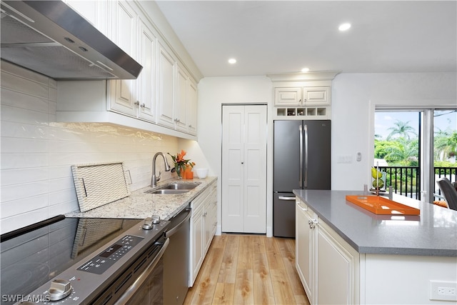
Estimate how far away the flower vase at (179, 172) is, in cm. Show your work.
Endpoints: (180, 165), (180, 178)
Physical span: about 20.5 cm
Span in the image = 178 - 165 = 13 px
Focal length: about 200 px
Distance = focal length * physical span / span in the image = 200 * 20.5 / 13 = 315.4 cm
